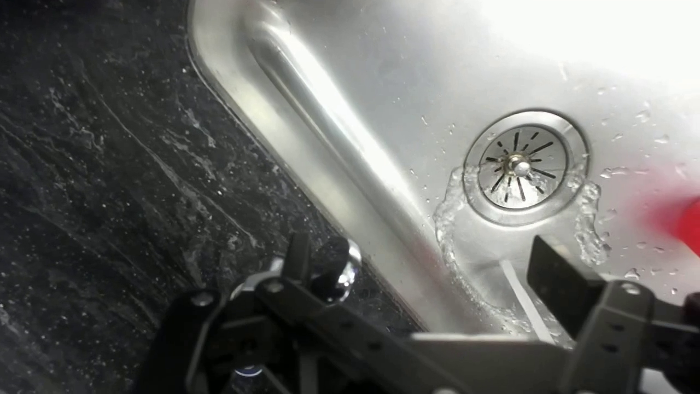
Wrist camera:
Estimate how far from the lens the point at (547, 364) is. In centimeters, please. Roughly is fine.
Roughly 9cm from the viewpoint.
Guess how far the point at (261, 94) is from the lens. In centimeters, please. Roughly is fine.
Estimated at 28cm.
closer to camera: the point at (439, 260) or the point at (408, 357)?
The nearer one is the point at (408, 357).
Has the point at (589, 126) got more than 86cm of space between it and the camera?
No
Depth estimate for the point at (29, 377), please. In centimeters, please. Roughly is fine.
Estimated at 18cm.
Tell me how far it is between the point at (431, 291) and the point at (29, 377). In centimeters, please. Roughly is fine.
Best guess: 31cm.
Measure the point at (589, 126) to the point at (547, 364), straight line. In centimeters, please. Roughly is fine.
Close to 33cm.
